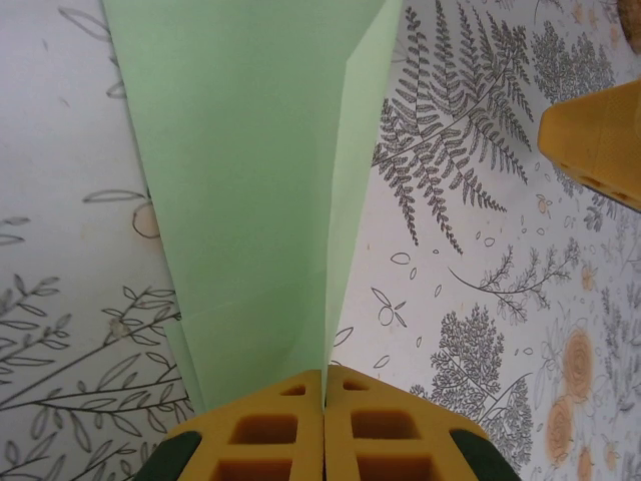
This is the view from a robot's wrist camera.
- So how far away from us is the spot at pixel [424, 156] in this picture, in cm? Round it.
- Approximately 15 cm.
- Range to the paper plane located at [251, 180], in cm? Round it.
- It's 10 cm away.
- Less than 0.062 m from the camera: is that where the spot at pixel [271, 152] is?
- No
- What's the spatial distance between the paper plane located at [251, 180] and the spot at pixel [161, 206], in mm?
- Estimated: 24 mm.
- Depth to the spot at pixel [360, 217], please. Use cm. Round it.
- 13 cm.
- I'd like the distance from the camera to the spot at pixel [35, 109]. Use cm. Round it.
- The spot at pixel [35, 109] sits about 8 cm away.
